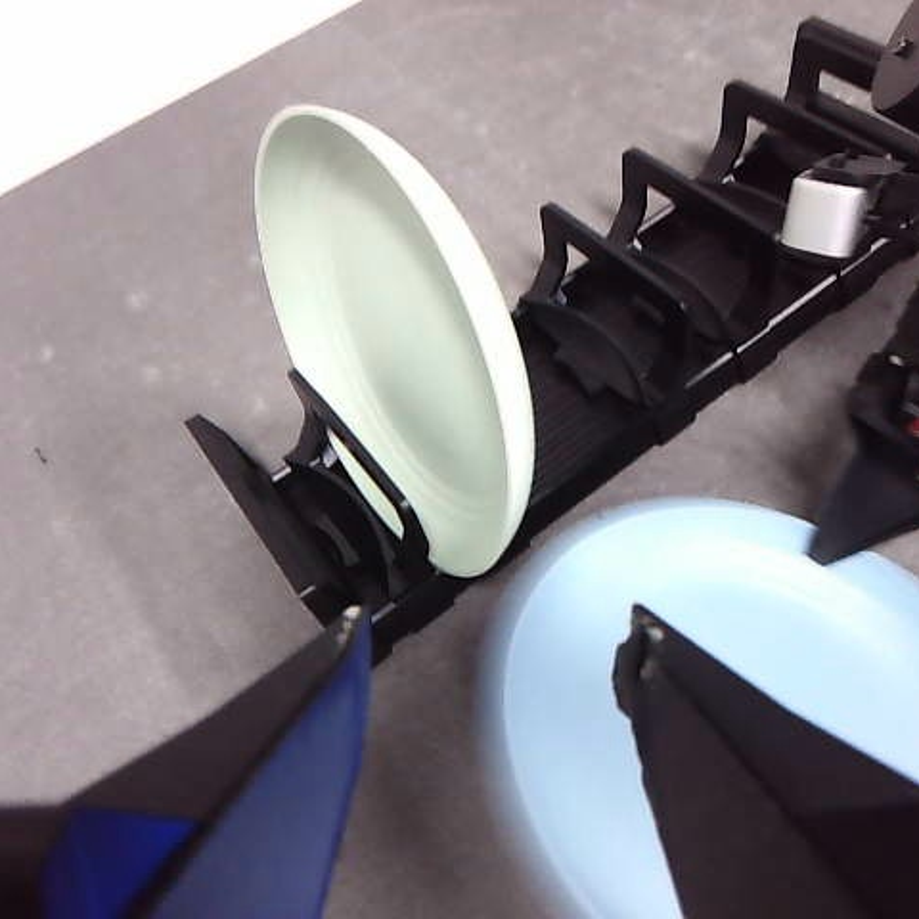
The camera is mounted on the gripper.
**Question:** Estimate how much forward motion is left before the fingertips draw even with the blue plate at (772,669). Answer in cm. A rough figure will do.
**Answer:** 19 cm or so.

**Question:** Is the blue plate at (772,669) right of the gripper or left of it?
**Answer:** right

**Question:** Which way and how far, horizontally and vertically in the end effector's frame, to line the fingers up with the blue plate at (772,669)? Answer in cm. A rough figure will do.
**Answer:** It's 11 cm right and 13 cm down in the gripper's frame.

